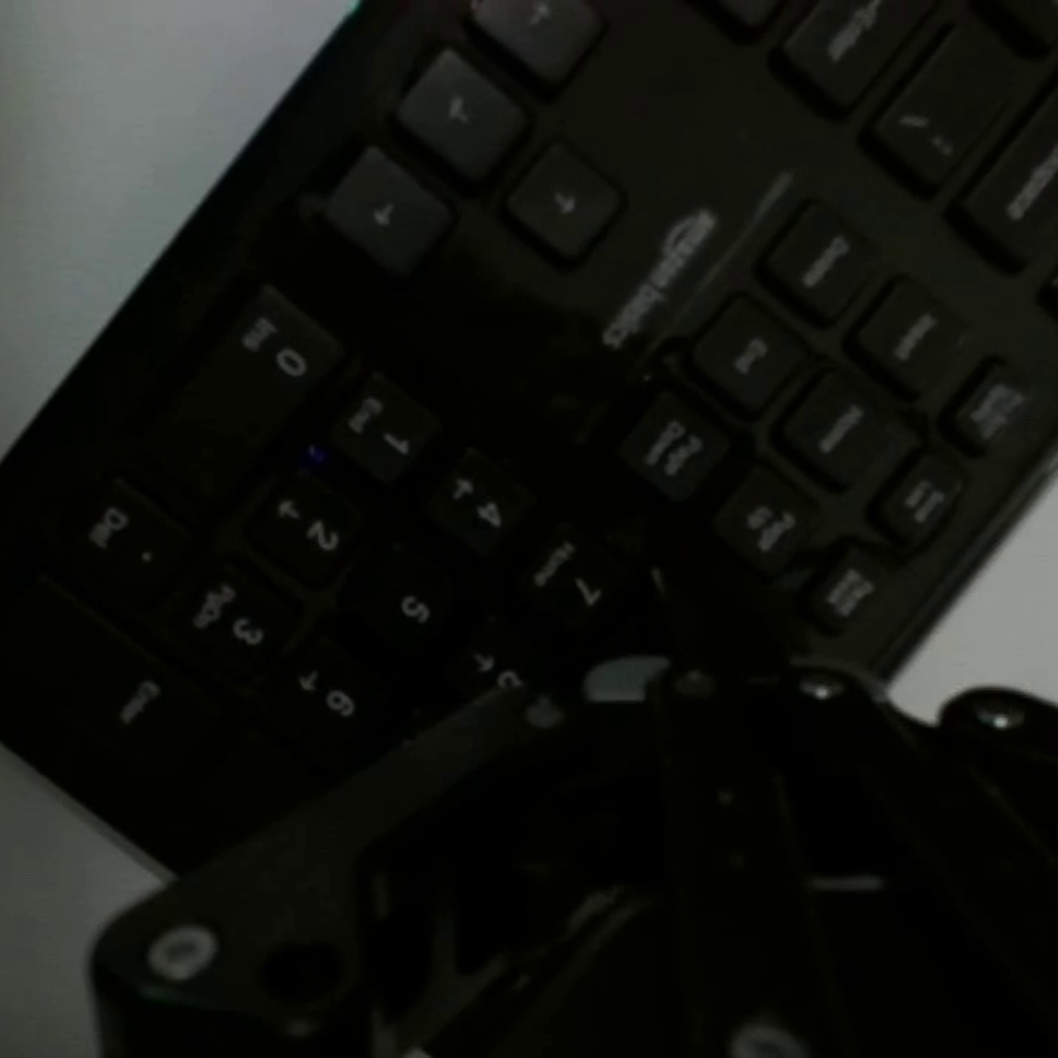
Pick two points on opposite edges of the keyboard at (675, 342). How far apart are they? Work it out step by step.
True size ≈ 13.4 cm
Edges: (320, 54), (967, 579)
Apparent size = sqrt((967 - 320)^2 + (579 - 54)^2) = 833 px
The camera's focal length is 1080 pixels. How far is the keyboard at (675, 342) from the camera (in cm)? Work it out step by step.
Depth = focal length * true size / apparent size = 1080 * 13.4 / 833 = 17.4 cm
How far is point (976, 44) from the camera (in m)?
0.17
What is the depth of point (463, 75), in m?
0.17
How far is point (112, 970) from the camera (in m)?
0.08
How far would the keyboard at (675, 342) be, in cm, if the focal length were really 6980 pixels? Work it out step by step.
Depth = focal length * true size / apparent size = 6980 * 13.4 / 833 = 112.3 cm
